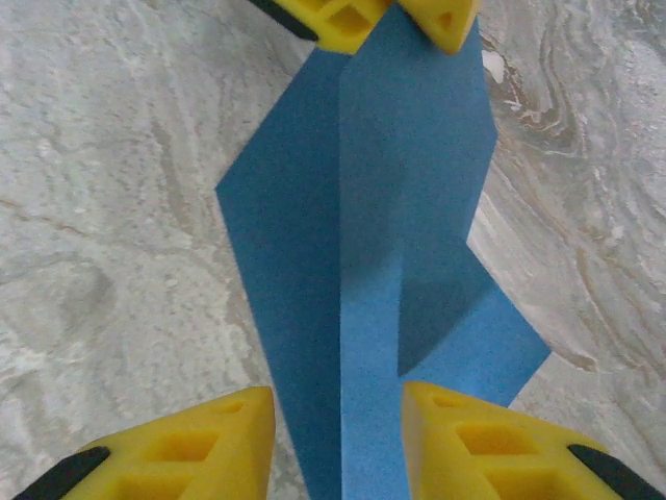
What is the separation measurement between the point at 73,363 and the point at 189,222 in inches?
2.15

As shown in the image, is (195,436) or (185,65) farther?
(185,65)

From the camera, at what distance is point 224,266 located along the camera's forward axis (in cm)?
13.7

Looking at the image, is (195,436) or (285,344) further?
(285,344)

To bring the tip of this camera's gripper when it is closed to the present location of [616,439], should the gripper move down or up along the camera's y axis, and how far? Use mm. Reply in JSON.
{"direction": "down", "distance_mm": 35}

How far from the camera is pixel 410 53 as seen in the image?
0.109 metres

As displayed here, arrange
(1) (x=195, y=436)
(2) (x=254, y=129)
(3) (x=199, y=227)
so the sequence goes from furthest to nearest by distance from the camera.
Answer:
(2) (x=254, y=129), (3) (x=199, y=227), (1) (x=195, y=436)

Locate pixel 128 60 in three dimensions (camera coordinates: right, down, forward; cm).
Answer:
(-8.0, -7.4, 15.7)

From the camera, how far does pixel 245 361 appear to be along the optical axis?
127 millimetres

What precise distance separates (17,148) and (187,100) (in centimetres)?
5.9

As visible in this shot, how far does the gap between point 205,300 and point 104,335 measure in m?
0.030

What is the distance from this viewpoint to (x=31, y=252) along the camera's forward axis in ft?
0.405

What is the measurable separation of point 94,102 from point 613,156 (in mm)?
240

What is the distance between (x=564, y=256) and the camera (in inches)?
6.91

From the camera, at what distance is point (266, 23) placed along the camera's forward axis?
0.182m

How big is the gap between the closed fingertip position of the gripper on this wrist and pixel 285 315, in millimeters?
43

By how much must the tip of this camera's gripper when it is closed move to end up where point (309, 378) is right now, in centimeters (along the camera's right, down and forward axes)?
(-0.9, 0.4, 3.1)

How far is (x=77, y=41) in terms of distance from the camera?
154 mm

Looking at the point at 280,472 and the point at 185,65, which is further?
the point at 185,65

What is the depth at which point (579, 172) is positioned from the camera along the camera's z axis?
0.648ft

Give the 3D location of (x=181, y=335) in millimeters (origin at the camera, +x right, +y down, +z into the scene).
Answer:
(-47, 26, 125)

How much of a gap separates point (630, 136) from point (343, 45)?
0.185m

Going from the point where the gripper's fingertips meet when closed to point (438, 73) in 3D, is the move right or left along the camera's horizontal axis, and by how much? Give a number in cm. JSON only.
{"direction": "right", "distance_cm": 3.0}

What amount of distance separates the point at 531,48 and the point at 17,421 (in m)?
0.277

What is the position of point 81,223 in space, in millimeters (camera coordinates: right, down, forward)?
(-82, -9, 130)

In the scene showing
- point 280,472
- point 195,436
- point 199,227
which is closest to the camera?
point 195,436

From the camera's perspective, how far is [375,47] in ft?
0.326
